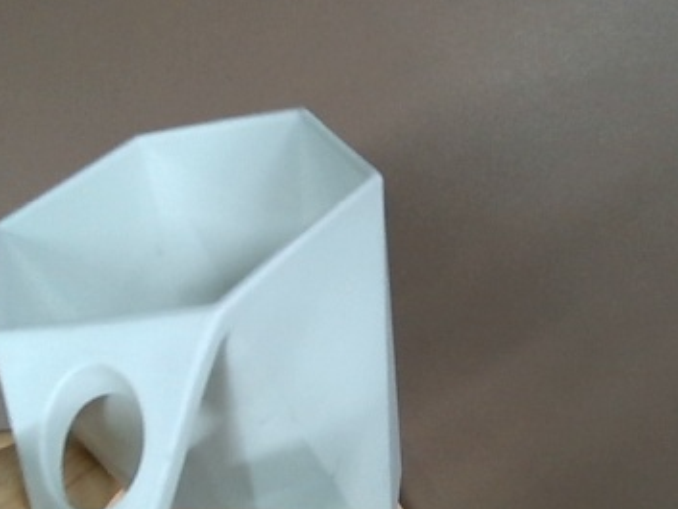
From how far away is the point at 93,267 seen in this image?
6.99 inches

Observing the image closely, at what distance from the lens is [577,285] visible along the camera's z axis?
39.5 cm

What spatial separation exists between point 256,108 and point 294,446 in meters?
0.260

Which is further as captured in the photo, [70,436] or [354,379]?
[354,379]

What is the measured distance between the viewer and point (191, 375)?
12.7 centimetres

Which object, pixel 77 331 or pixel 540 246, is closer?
pixel 77 331

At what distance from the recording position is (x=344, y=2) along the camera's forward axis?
0.395 metres

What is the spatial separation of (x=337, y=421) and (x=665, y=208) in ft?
0.992

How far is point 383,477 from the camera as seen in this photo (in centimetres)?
18.5

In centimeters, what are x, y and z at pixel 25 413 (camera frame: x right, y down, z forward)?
(-5.5, 2.8, 13.0)

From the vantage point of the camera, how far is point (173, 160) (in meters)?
0.197

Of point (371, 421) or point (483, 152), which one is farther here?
point (483, 152)

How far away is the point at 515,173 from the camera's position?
39.7 centimetres

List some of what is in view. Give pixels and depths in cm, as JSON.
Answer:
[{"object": "white faceted cup", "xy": [210, 383], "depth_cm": 13.4}]

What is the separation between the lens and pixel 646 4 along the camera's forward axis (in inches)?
16.10

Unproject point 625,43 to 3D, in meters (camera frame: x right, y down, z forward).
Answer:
(0.153, -0.112, 0.407)

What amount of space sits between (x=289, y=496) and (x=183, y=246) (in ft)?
0.240

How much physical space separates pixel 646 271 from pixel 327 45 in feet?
0.679
